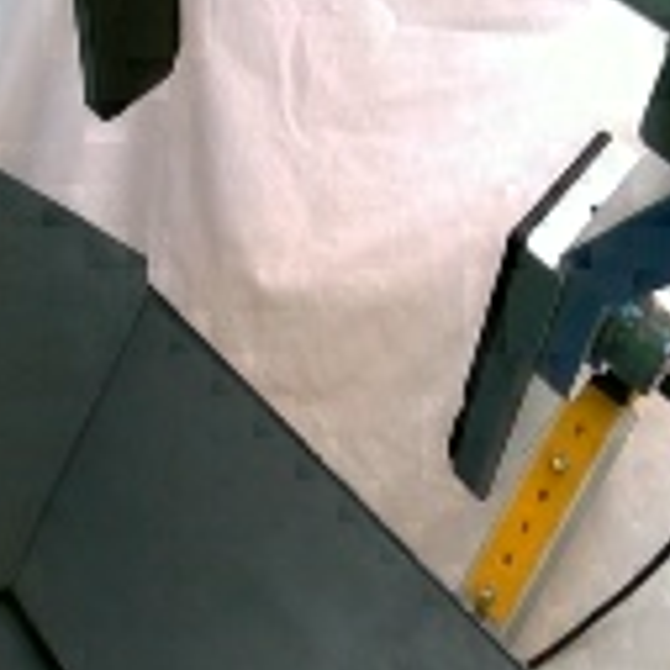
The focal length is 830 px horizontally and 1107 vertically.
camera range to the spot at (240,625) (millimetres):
483
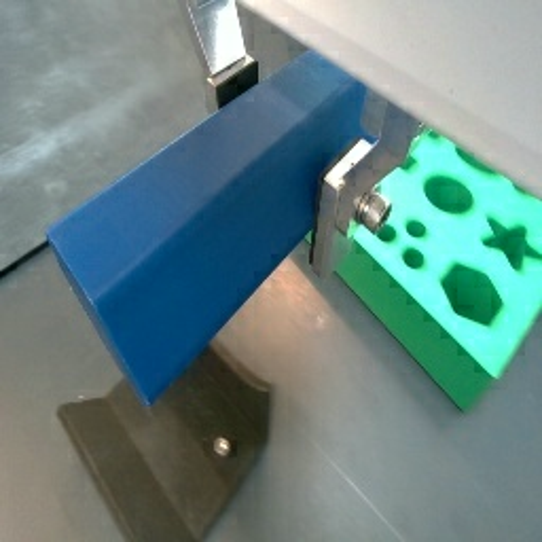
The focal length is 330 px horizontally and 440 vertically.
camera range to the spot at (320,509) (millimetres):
246
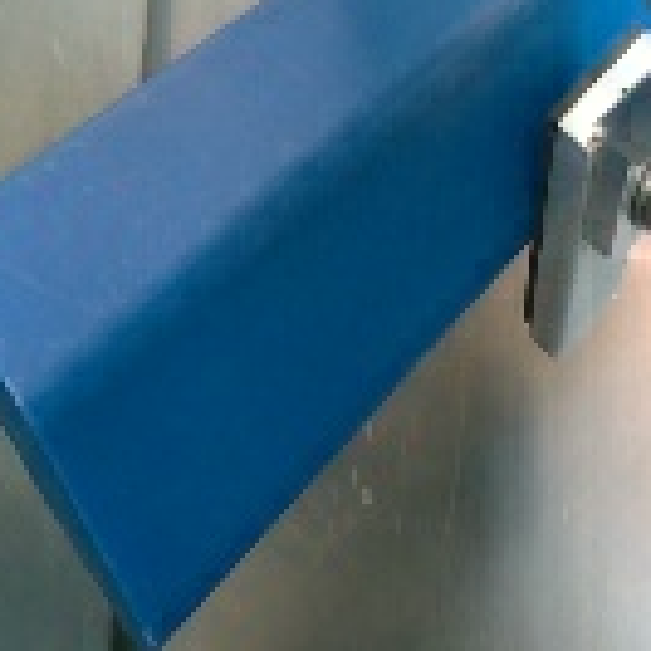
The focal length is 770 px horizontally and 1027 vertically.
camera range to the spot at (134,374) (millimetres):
95
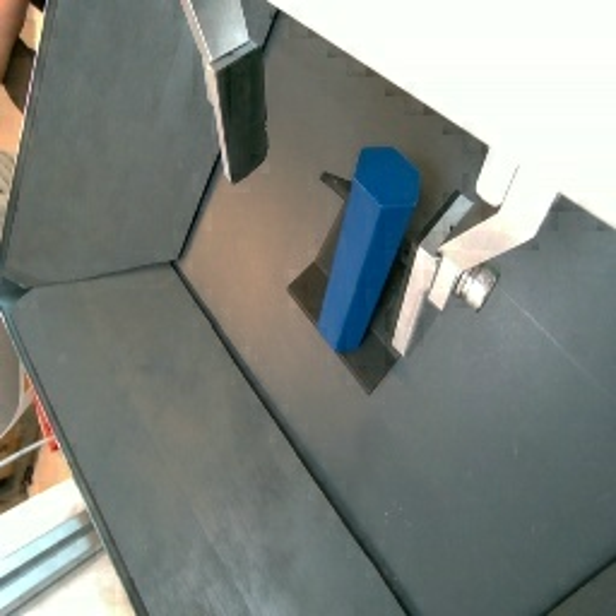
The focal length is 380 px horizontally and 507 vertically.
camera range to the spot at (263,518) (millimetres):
419
